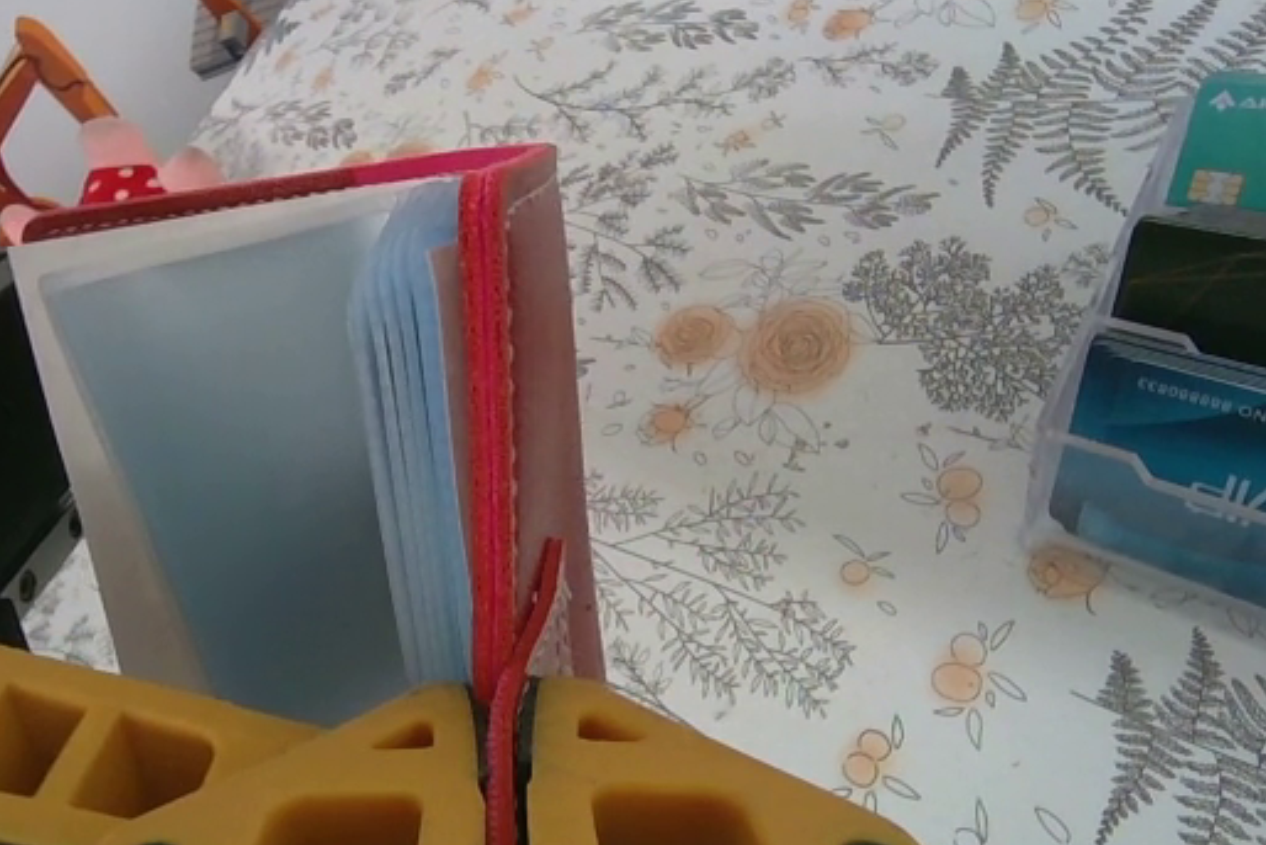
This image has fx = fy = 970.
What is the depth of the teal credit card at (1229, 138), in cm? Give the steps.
Physical size ~ 3.3 cm
Edge pixels: (1225, 204), (1235, 72)
Apparent size = sqrt((1235 - 1225)**2 + (204 - 72)**2) = 132 px
Distance = focal length * physical size / apparent size = 970 * 3.3 / 132 = 24.2 cm
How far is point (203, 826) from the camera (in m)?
0.07
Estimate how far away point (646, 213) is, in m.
0.42
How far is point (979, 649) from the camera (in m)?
0.28
